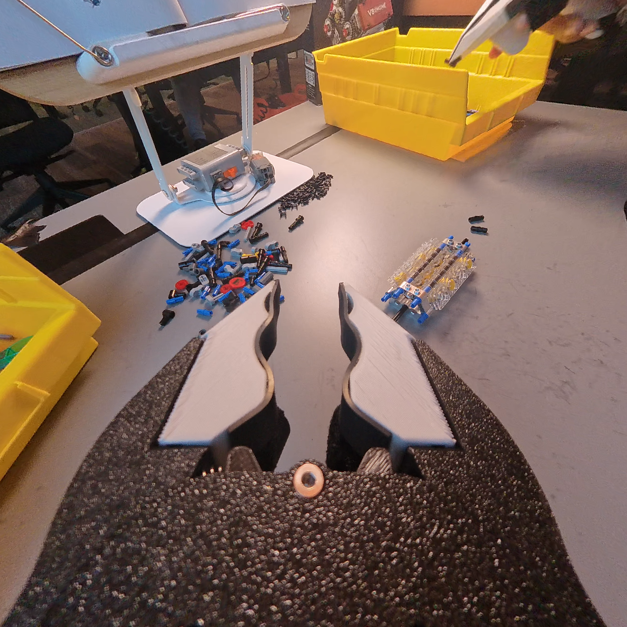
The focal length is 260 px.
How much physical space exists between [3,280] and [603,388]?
0.428 meters

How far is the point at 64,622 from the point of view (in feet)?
0.120

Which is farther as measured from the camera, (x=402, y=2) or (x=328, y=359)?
(x=402, y=2)

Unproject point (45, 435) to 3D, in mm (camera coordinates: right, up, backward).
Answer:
(-197, -89, -193)

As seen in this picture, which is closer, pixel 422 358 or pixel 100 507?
pixel 100 507

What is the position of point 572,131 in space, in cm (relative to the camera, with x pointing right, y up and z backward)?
(40.4, 28.4, -41.0)

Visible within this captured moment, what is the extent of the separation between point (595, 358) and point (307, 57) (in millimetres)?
696

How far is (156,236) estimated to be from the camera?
33.4cm

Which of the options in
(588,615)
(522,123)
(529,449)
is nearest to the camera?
(588,615)

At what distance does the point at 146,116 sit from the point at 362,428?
1.973 m

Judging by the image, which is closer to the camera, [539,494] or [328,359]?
[539,494]

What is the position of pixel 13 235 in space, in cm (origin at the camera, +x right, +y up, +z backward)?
(-40.4, 10.5, -35.4)

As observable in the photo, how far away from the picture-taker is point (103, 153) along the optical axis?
231.2cm

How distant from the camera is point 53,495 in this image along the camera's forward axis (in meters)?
0.169

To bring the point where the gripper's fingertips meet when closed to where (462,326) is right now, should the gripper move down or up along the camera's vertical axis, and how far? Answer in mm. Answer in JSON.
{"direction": "down", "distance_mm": 25}

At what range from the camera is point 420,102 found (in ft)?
1.166

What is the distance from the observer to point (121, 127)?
2691 millimetres

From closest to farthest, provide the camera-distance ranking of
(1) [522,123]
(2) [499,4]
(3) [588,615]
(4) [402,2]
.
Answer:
(3) [588,615]
(2) [499,4]
(1) [522,123]
(4) [402,2]

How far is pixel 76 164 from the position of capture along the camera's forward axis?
87.49 inches

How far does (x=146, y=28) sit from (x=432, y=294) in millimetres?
309

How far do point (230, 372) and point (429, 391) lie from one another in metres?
0.060

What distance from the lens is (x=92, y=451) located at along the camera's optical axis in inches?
2.69

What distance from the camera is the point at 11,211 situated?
5.813 ft

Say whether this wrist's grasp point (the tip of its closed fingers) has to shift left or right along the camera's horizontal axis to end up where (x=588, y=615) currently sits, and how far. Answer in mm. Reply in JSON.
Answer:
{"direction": "right", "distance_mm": 42}

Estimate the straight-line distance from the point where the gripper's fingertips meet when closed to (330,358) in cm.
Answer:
8.0

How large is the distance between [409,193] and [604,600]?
0.369m

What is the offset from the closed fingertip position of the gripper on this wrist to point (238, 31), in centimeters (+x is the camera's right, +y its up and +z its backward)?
(-7.0, 25.0, -9.3)
